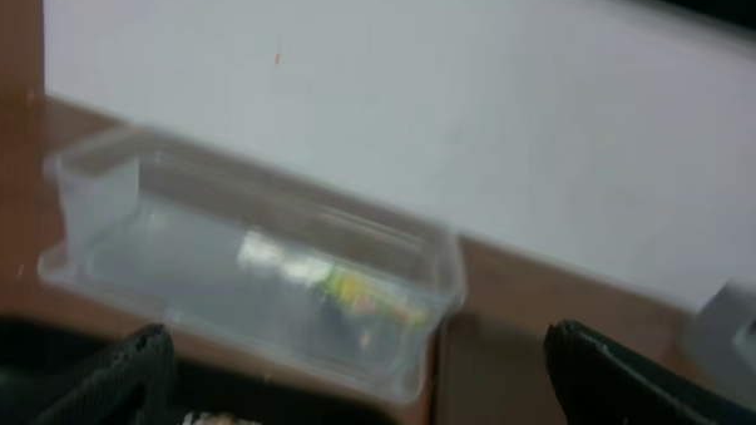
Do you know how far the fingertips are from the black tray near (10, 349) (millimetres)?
269
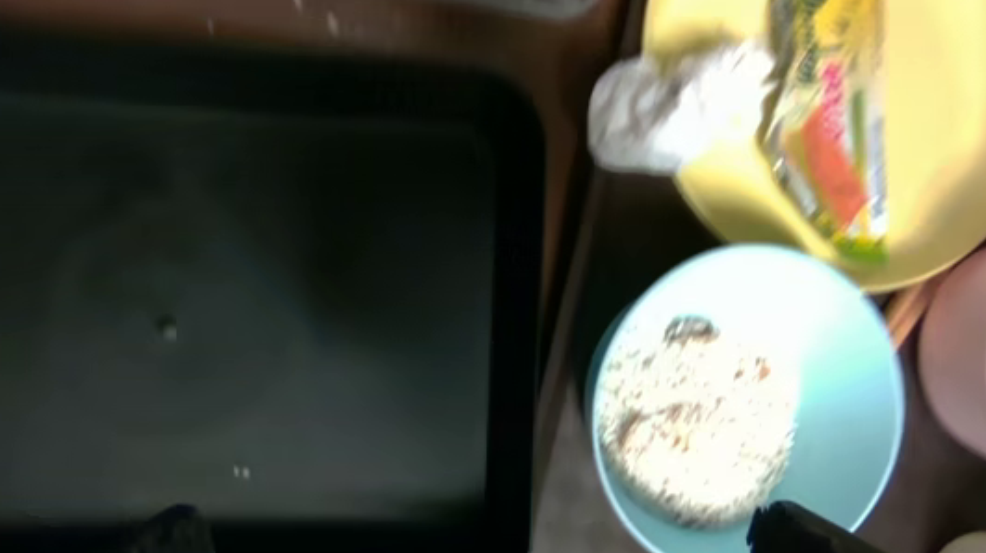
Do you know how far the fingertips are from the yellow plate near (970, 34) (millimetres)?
318
